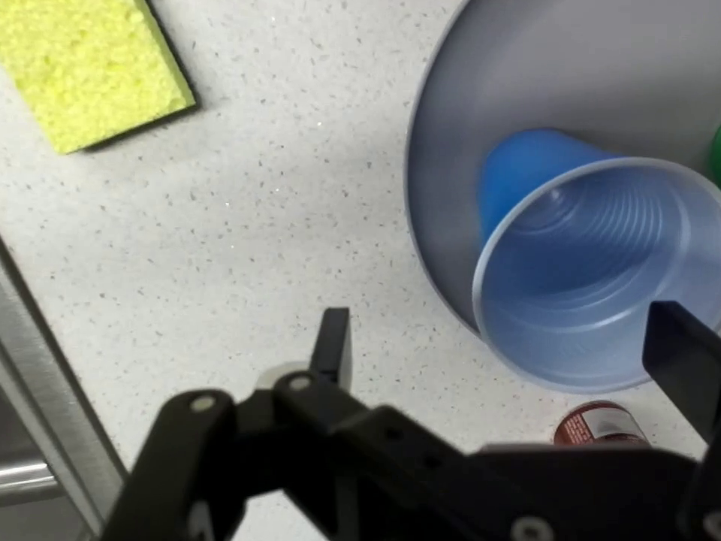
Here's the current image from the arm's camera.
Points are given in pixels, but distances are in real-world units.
(1) Judging from the image, how far is pixel (528, 213) from pixel (408, 216)?
Solution: The segment joining pixel (528, 213) and pixel (408, 216) has a length of 6.8 centimeters.
(2) how much behind pixel (203, 241) is pixel (95, 479)
Solution: Relative to pixel (203, 241), pixel (95, 479) is further back by 8.3 centimeters.
(3) Is it pixel (598, 98) or pixel (700, 197) that's farther from the camera?
Solution: Ranking pixel (598, 98) and pixel (700, 197) by depth, the farther comes out as pixel (598, 98).
(4) How far into the scene is pixel (464, 77), counting from the camera?
Solution: The distance between the lens and pixel (464, 77) is 27.1 centimeters.
